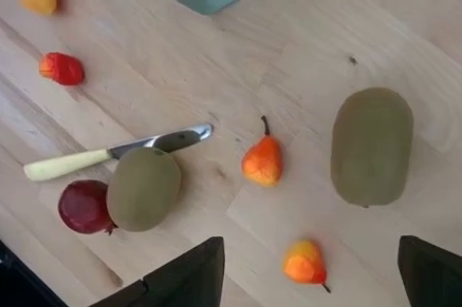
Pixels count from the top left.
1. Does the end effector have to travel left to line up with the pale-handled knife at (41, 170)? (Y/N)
Y.
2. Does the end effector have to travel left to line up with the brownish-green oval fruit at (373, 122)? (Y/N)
N.
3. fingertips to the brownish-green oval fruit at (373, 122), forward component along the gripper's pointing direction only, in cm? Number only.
9.3
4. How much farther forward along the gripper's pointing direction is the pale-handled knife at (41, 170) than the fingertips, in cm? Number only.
21.6
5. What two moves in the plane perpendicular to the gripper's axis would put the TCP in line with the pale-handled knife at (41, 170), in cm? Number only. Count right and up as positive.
-23.7, -3.9
